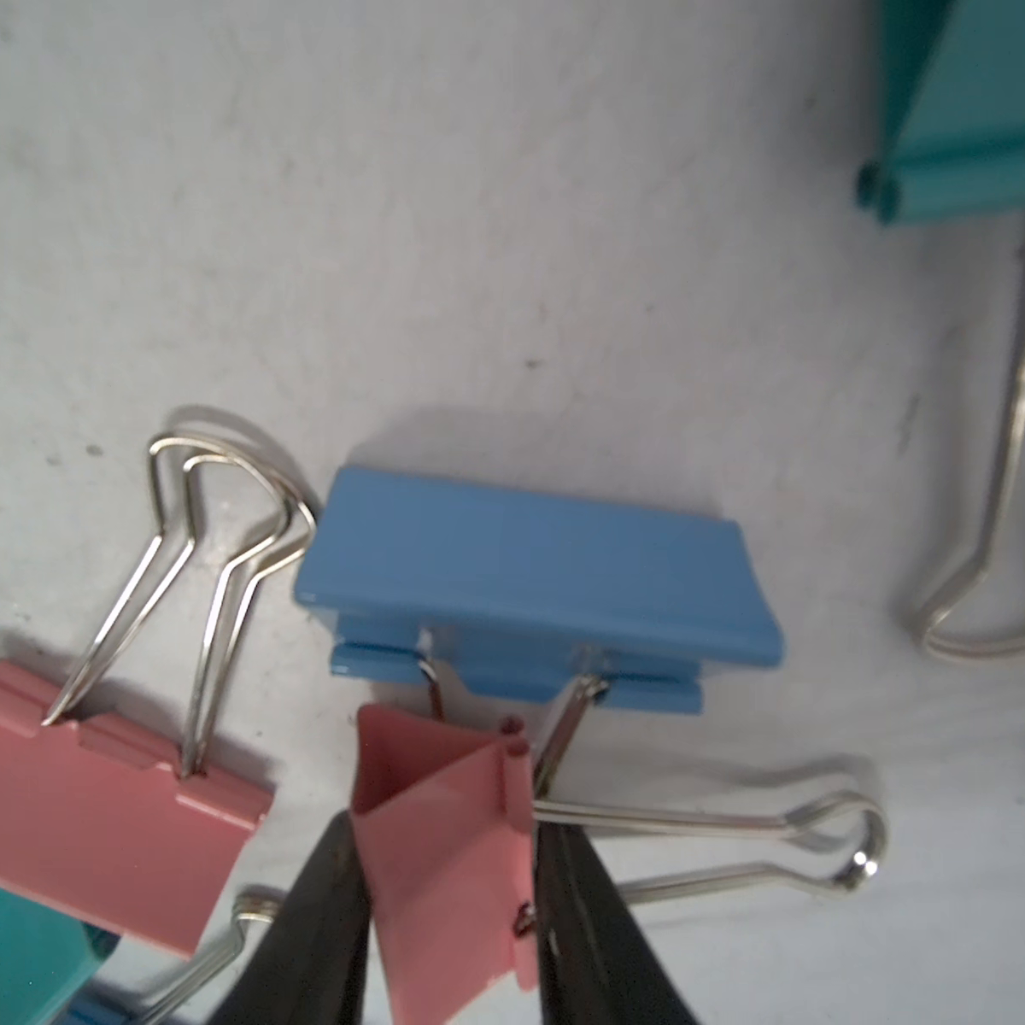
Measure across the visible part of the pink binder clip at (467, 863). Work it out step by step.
Real size ~ 2.5 cm
Opposite edges: (359, 865), (532, 862)
Size in pixels = sqrt((532 - 359)**2 + (865 - 862)**2) = 173 px
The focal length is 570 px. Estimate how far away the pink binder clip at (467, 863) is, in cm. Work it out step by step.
Depth = focal length * real size / size in pixels = 570 * 2.5 / 173 = 8.2 cm
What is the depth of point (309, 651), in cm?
8.7
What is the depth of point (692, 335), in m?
0.063
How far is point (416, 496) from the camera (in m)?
0.069
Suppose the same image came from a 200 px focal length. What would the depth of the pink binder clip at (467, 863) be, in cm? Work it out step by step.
Depth = focal length * real size / size in pixels = 200 * 2.5 / 173 = 2.9 cm
